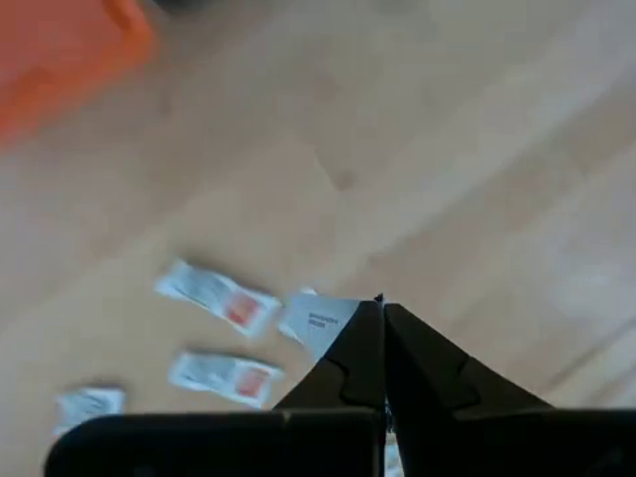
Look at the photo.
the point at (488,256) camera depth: 27 centimeters
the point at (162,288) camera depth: 23 centimeters
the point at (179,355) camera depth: 25 centimeters
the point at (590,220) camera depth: 28 centimeters
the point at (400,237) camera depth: 26 centimeters
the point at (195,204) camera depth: 22 centimeters
